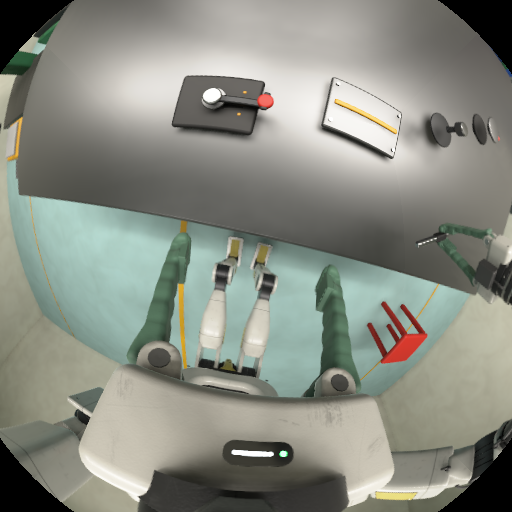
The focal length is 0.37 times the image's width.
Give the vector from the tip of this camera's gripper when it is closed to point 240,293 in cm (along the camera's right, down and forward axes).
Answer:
(-12.8, 30.1, 135.7)

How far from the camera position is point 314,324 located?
167.5 centimetres

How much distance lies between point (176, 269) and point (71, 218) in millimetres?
2213

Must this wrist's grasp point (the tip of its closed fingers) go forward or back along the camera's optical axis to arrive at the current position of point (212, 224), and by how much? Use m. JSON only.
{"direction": "forward", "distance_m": 0.230}

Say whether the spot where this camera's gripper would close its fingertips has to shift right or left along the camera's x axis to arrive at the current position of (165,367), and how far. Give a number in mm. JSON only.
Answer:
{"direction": "left", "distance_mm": 34}

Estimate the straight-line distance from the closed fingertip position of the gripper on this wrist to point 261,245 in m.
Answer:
1.14

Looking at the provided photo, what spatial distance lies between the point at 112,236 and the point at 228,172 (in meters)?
1.57

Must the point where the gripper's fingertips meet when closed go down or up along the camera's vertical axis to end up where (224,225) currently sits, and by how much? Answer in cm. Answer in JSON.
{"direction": "up", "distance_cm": 7.4}

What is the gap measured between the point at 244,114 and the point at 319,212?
0.25m

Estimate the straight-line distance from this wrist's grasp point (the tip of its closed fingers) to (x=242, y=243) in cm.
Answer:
114.6

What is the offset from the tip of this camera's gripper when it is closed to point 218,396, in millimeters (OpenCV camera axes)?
(-12, 35, -132)

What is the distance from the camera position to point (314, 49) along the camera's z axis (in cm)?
21.6

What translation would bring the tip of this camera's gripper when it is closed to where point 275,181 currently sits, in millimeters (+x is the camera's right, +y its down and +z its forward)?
(39, -158, 185)

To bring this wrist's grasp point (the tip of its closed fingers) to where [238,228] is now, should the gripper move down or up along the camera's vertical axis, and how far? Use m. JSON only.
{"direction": "up", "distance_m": 0.067}

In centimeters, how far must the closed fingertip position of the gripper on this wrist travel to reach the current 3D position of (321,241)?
28.3

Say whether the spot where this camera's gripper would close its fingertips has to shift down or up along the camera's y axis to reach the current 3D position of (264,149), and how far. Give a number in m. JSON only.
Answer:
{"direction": "up", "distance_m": 0.217}

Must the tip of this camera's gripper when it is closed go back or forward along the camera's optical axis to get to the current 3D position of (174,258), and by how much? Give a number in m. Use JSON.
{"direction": "back", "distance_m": 0.046}

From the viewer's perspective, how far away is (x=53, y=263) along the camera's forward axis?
1.54 metres

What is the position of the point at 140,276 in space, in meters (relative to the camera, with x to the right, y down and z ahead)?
(-1.061, 0.188, 1.511)

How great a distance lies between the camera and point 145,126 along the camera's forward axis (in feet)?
1.00
